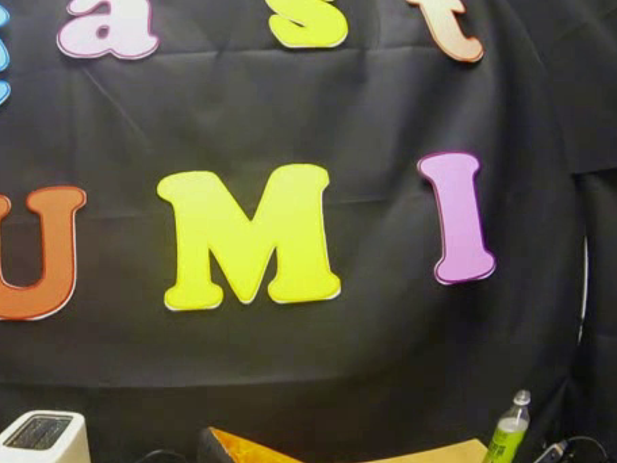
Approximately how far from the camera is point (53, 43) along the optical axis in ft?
2.383

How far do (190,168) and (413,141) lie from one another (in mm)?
475

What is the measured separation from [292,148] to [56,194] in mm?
468

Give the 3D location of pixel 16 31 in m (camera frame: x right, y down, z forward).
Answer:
(-0.576, -0.531, 0.706)

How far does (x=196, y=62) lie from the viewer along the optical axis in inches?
31.59

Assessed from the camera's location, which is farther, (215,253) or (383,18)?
(383,18)

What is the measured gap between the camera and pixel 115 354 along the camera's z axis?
70.0 centimetres

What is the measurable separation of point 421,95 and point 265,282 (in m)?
0.569

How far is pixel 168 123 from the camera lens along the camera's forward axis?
30.60 inches

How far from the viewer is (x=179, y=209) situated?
0.762 m

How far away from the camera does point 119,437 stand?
0.680 metres

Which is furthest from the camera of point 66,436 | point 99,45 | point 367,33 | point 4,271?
point 367,33

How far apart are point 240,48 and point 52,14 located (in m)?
0.429

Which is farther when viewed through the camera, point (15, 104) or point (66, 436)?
point (15, 104)

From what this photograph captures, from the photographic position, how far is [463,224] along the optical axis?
2.918ft

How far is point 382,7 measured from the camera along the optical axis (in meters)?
0.910

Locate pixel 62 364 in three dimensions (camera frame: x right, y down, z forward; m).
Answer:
(-0.434, 0.287, 0.667)

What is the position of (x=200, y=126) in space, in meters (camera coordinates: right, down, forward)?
(-0.194, -0.228, 0.793)

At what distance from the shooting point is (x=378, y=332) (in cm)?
83.3

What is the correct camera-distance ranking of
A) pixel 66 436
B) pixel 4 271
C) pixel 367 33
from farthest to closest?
1. pixel 367 33
2. pixel 4 271
3. pixel 66 436

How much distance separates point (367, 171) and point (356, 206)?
8.3 cm

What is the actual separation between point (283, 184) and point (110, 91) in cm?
39.7

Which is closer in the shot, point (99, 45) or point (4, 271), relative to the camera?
point (4, 271)
